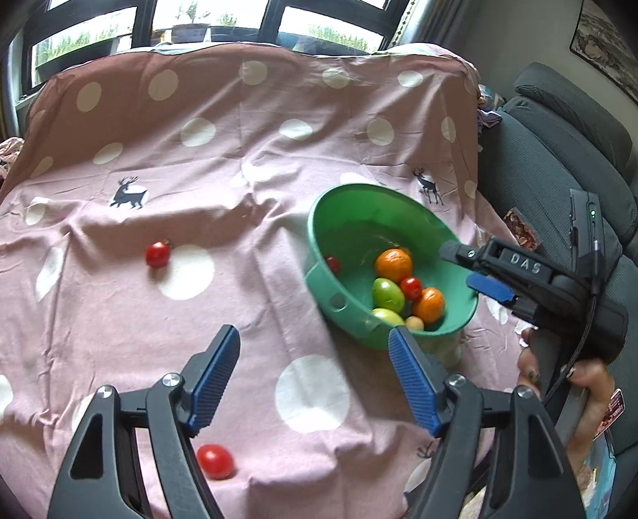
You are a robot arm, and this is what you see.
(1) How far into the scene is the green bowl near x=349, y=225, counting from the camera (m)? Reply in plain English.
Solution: The green bowl near x=349, y=225 sits about 0.33 meters away.
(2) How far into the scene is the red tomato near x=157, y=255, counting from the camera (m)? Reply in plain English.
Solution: The red tomato near x=157, y=255 sits about 0.23 meters away.
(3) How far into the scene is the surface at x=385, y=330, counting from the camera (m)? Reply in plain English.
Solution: The surface at x=385, y=330 sits about 0.19 meters away.
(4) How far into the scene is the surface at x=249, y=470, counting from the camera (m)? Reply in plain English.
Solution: The surface at x=249, y=470 sits about 0.13 meters away.
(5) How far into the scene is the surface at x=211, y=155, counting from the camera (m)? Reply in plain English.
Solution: The surface at x=211, y=155 sits about 0.38 meters away.
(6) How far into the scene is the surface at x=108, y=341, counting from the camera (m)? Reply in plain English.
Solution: The surface at x=108, y=341 sits about 0.17 meters away.
